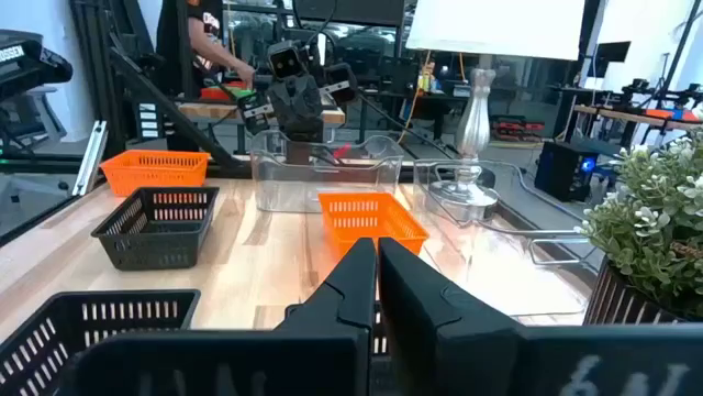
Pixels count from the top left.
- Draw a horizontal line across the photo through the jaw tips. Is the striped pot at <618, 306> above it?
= no
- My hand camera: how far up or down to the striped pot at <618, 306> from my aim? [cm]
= down 9.1
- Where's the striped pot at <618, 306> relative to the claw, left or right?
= right
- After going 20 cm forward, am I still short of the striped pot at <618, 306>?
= no
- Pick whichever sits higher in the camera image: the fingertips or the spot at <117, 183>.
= the spot at <117, 183>
